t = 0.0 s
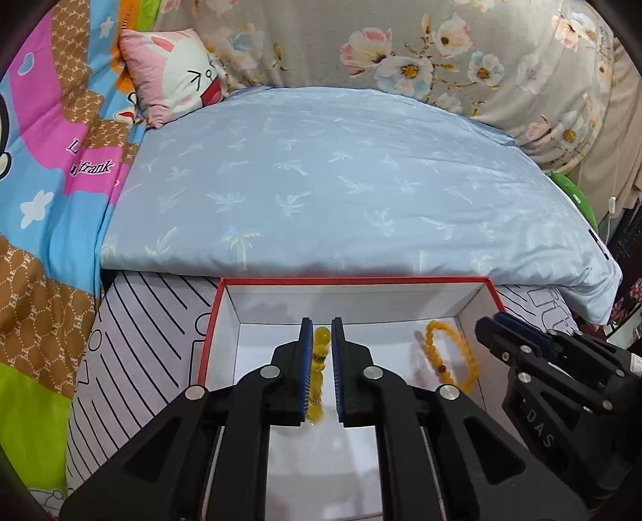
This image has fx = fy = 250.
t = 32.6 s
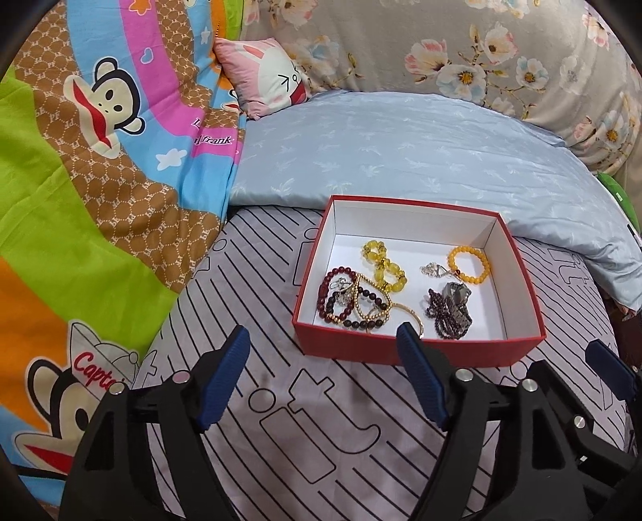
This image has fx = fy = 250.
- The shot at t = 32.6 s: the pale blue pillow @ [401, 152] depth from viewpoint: 45cm
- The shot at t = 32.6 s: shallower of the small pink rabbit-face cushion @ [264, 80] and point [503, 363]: Point [503, 363]
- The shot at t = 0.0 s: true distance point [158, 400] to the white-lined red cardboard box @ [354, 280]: 19cm
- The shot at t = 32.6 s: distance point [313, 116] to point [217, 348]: 69cm
